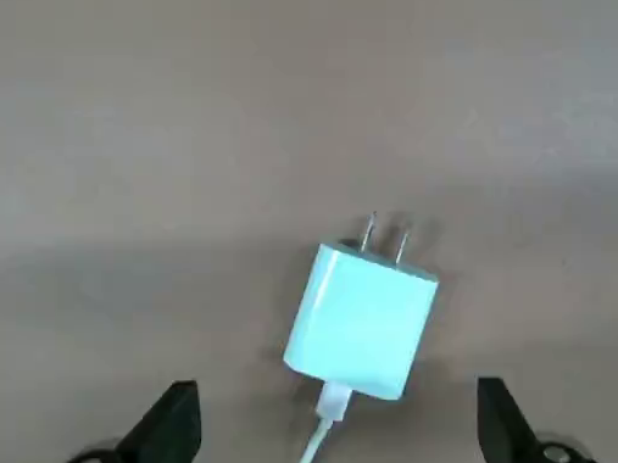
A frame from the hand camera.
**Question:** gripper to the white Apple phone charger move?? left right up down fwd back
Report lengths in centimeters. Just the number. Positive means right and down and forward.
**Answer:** [+1, -2, +0]

